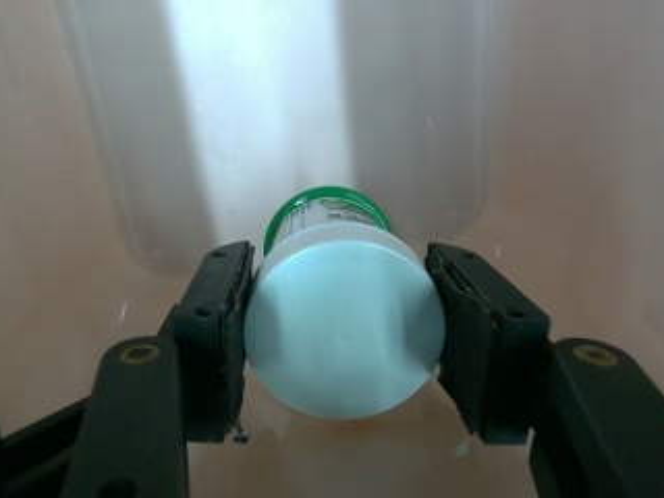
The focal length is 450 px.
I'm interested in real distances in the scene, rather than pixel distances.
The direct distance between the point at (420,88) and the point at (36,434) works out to 155mm.
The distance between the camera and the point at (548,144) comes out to 180mm.
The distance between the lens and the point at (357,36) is 157mm.
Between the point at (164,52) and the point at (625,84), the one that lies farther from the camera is the point at (625,84).
